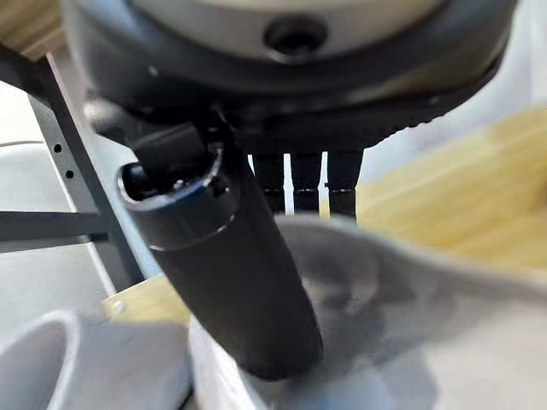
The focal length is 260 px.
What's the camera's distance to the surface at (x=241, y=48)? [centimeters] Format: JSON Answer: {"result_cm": 4.3}
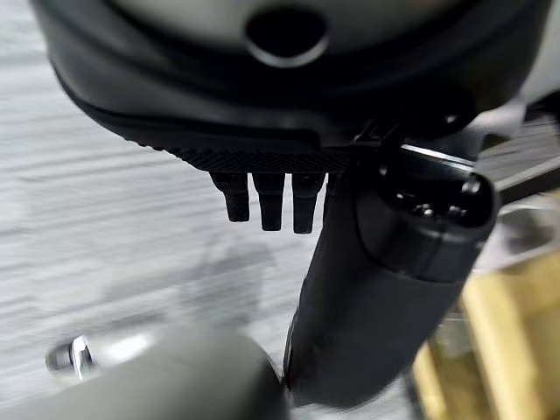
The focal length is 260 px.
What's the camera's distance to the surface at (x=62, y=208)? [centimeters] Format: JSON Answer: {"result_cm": 49.9}
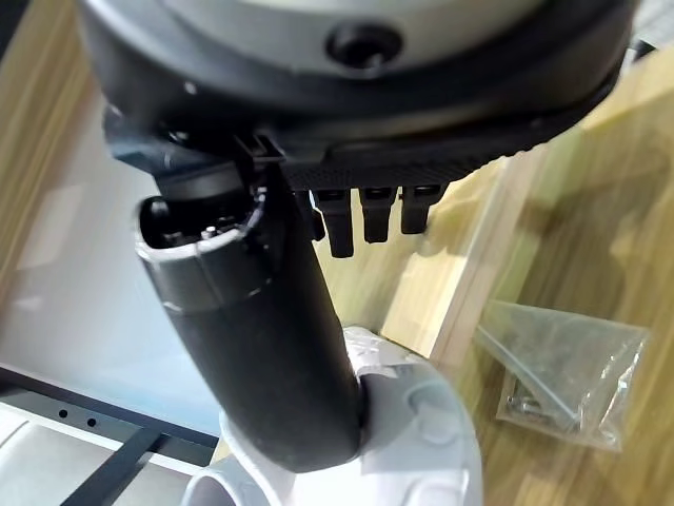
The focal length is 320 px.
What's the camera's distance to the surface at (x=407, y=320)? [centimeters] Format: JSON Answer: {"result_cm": 15.1}
